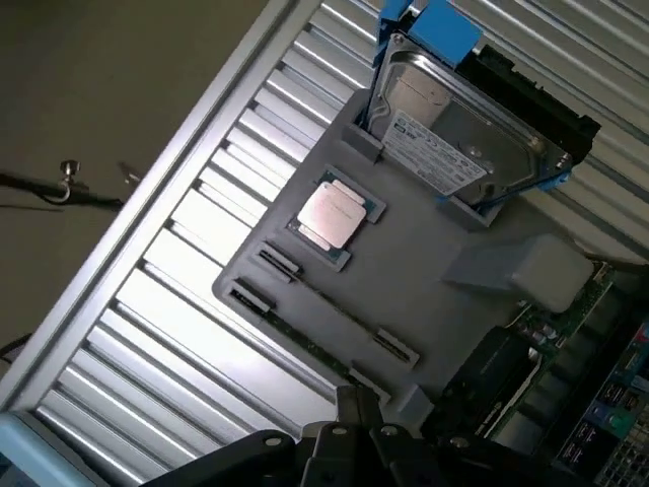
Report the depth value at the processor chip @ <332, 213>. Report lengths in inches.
Around 12 in
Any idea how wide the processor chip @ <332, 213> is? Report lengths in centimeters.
Around 4 cm
